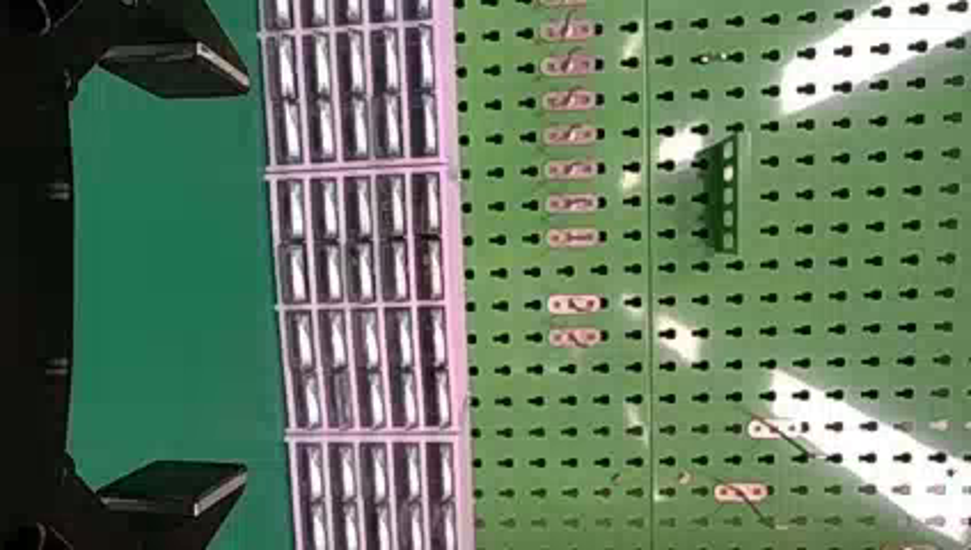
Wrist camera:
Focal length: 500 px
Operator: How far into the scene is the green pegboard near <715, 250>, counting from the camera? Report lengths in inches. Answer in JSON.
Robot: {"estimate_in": 28.0}
